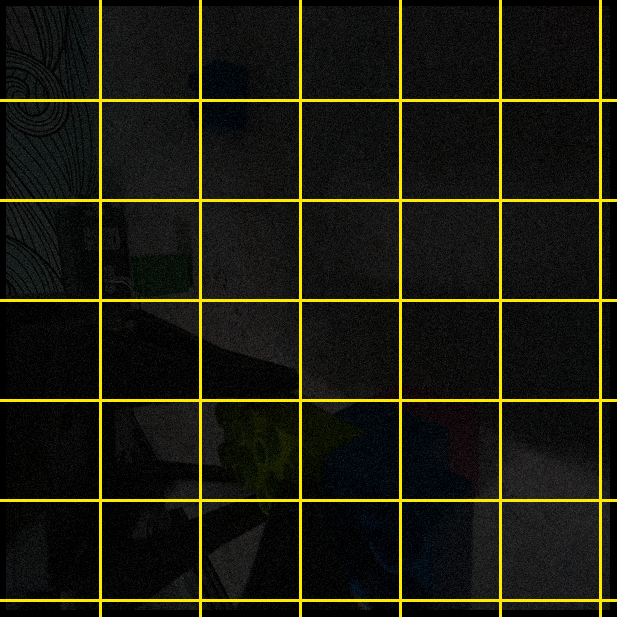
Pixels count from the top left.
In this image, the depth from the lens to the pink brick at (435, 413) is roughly 11.3 cm.
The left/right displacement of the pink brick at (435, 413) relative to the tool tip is 4.8 cm to the right.
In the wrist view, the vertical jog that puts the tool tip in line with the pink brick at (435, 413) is 0.7 cm up.
